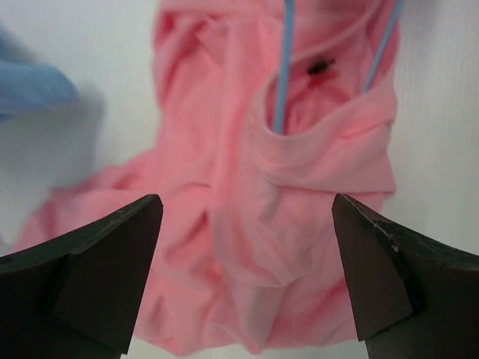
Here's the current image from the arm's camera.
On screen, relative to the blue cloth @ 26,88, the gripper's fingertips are lower.
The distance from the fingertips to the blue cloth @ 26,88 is 18.8 cm.
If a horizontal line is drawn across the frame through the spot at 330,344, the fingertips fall above it.
